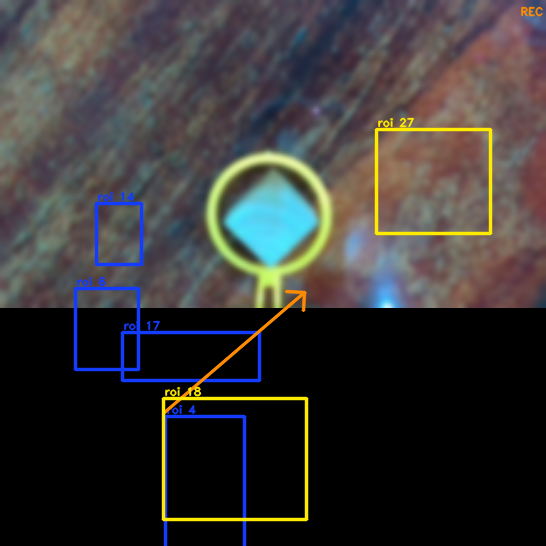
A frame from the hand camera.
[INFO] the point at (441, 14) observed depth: 27.5 centimetres
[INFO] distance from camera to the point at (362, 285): 28.3 centimetres
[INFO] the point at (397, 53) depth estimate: 27.6 centimetres
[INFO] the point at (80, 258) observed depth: 28.1 centimetres
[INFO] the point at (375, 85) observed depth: 27.7 centimetres
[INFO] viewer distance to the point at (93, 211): 27.9 centimetres
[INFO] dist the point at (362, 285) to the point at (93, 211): 13.8 centimetres
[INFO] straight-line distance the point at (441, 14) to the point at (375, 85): 4.6 centimetres
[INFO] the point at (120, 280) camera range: 28.2 centimetres
